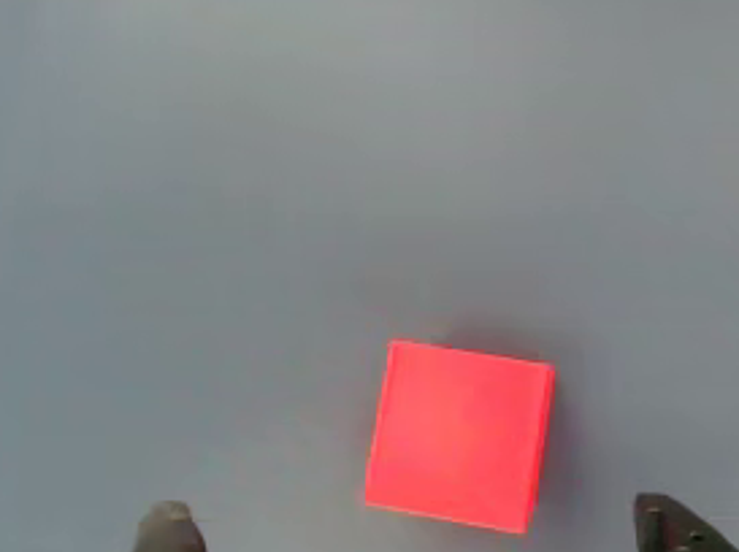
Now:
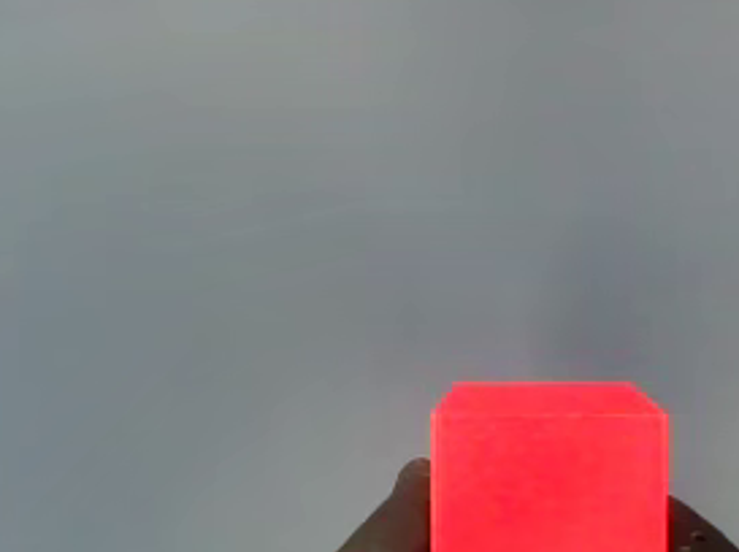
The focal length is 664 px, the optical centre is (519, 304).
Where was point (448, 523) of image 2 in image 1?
moved
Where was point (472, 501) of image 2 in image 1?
moved
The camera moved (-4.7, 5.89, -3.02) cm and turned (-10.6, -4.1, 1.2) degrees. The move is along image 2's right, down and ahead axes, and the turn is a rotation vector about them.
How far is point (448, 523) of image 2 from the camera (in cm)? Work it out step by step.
In image 1: it moved, so can't triangulate
Depth by eye ~ 10.6 cm
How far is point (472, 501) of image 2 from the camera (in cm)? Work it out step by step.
In image 1: it moved, so can't triangulate
Depth by eye ~ 10.6 cm
